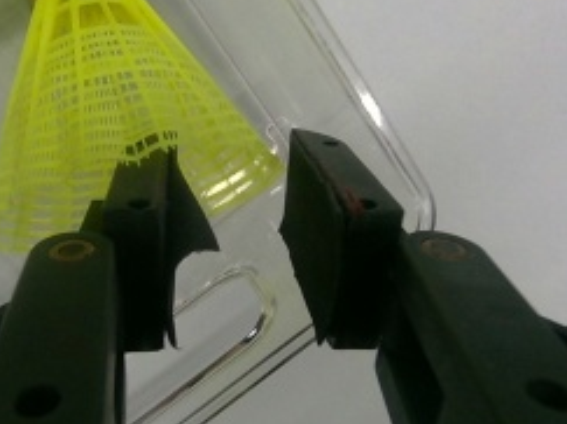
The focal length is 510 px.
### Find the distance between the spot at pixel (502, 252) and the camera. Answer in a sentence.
In camera coordinates, the spot at pixel (502, 252) has a depth of 20.7cm.

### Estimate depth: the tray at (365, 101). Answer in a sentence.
From the viewpoint of this photo, the tray at (365, 101) is 17.0cm away.

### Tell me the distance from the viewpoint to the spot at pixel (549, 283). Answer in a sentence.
The spot at pixel (549, 283) sits 21.9cm from the camera.

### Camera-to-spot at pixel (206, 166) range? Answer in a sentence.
The spot at pixel (206, 166) appears at a camera distance of 11.0cm.

